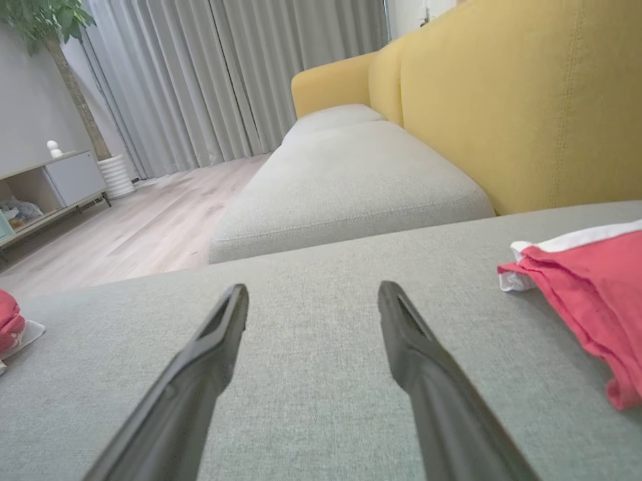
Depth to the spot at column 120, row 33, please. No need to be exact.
126 inches.
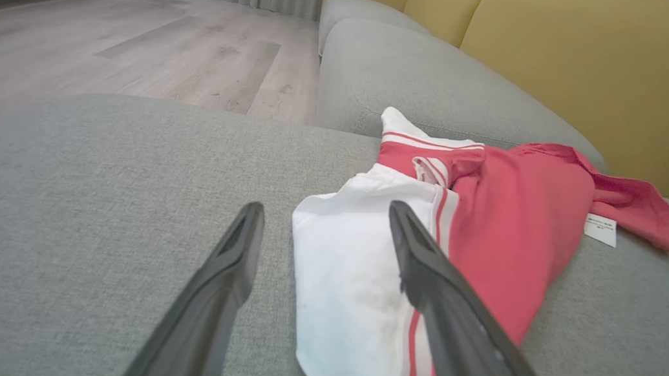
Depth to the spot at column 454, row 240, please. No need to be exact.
8 inches.
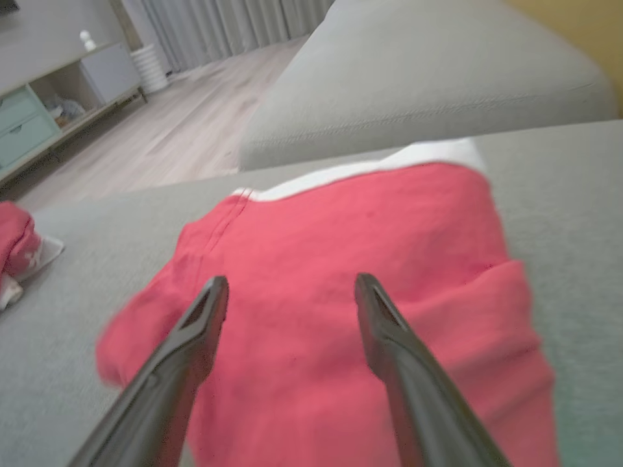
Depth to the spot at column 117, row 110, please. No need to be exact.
110 inches.
